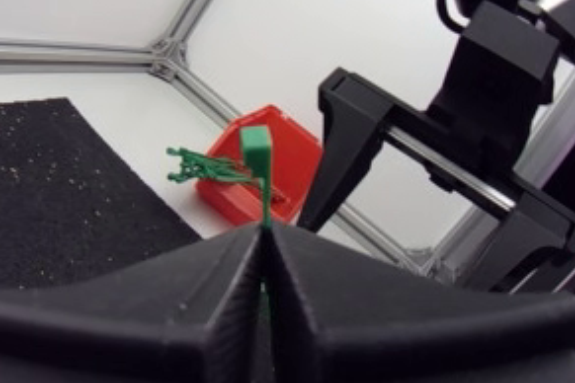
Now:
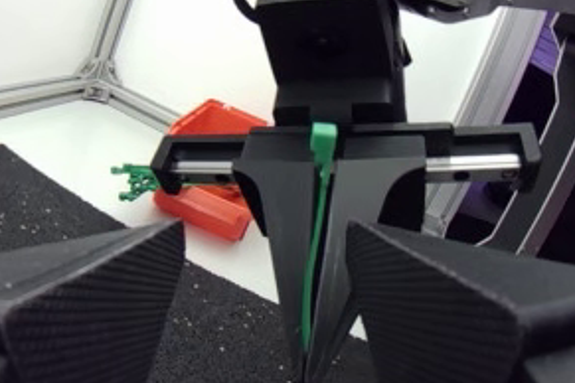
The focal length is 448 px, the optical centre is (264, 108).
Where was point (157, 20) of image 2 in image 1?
[236, 17]
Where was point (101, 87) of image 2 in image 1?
[169, 67]
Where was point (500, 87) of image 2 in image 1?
[542, 161]
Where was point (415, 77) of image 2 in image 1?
hidden
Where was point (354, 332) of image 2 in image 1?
hidden
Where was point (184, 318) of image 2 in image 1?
hidden
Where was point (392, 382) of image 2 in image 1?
on the gripper
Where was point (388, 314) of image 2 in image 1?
on the gripper
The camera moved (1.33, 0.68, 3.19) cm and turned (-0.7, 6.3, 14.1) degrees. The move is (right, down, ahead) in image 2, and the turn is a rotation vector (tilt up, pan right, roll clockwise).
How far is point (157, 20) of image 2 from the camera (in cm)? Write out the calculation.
Same point in image 1: (236, 17)
Lens distortion: small
With the camera's turn undone = (236, 17) rotated by (0.7, -6.3, -14.1) degrees = (164, 26)
Shift in x = 164 - 157 = 7 px, too small to triangulate
Estimated depth: about 88.2 cm
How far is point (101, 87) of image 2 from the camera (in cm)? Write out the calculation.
Same point in image 1: (169, 67)
Lens distortion: too large to triangulate
Estimated depth: about 87.9 cm
